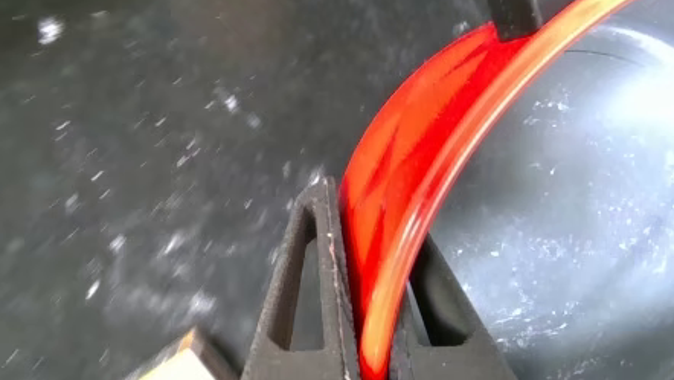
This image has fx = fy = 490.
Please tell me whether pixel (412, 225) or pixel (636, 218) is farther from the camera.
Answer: Pixel (636, 218), by depth.
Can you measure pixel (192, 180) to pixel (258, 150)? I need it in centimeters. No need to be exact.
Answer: About 2 centimetres.
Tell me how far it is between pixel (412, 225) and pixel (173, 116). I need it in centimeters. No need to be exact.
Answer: Close to 10 centimetres.
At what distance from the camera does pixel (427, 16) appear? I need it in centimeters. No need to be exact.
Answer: Close to 16 centimetres.
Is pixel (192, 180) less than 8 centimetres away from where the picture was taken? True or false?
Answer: false
